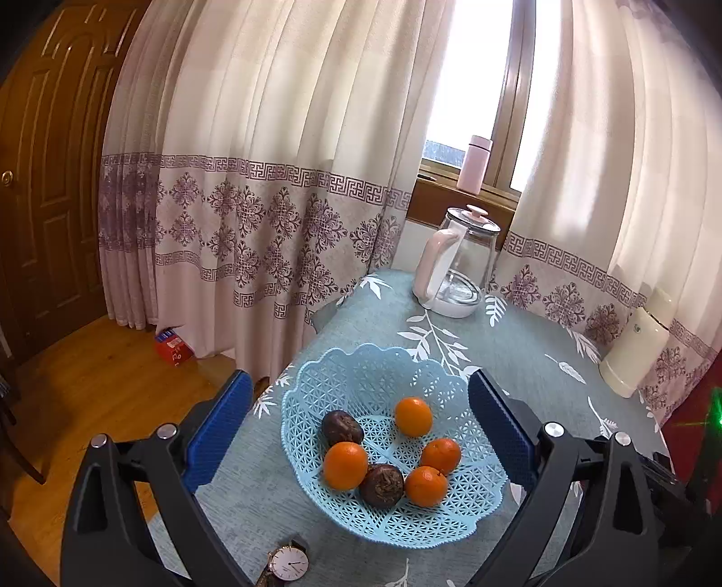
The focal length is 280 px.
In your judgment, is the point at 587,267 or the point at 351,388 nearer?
the point at 351,388

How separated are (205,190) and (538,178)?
0.97 meters

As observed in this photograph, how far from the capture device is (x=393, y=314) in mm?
465

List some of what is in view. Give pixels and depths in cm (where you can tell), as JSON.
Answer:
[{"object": "wristwatch", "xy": [286, 562]}, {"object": "light blue lattice basket", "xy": [361, 375], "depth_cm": 29.1}, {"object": "pink handle", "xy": [433, 263], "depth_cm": 44.4}]

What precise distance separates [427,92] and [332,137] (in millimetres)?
272

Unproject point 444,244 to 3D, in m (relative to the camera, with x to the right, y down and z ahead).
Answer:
(0.140, -0.084, 0.433)

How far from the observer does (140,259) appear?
100.1cm

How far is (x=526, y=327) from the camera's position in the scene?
53.5 centimetres

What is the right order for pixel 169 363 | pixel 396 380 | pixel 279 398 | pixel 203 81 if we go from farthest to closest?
pixel 169 363 → pixel 203 81 → pixel 396 380 → pixel 279 398

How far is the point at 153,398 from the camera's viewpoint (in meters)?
0.86

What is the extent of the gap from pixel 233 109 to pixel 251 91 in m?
0.08

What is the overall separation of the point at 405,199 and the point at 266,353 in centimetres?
71.4

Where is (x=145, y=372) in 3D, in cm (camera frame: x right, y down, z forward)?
(-96.3, 34.7, 94.6)

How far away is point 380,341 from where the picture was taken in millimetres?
393

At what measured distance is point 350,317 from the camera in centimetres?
42.3

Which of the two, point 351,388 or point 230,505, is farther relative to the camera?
point 351,388

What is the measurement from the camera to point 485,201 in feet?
2.07

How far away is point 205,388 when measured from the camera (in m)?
1.01
